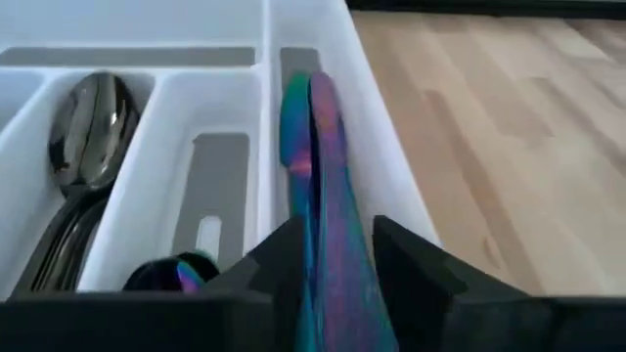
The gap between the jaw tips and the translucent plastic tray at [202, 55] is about 22 cm.
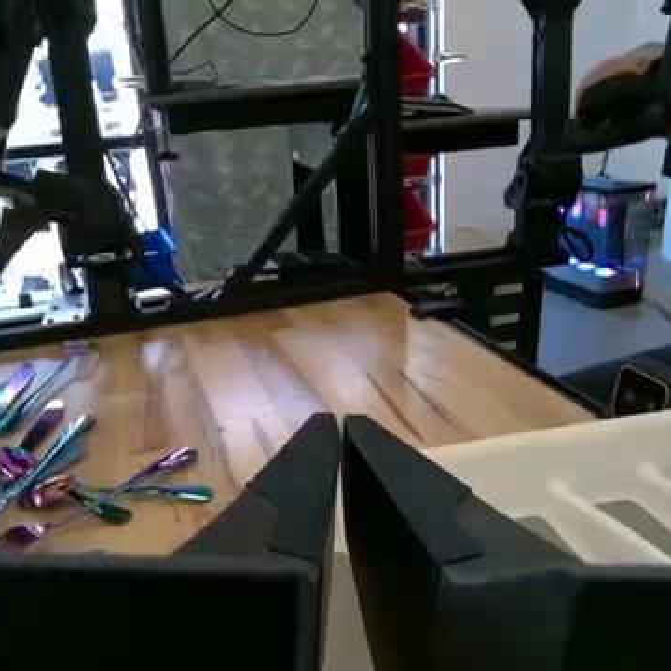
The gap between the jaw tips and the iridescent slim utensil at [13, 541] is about 34 cm.
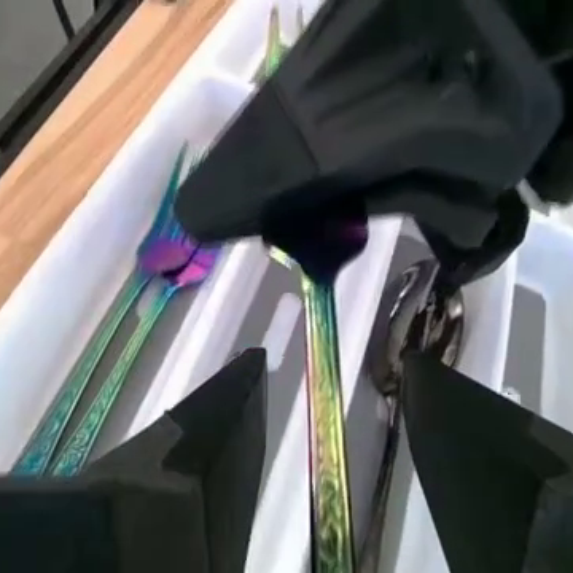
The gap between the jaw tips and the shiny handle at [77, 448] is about 12 cm.
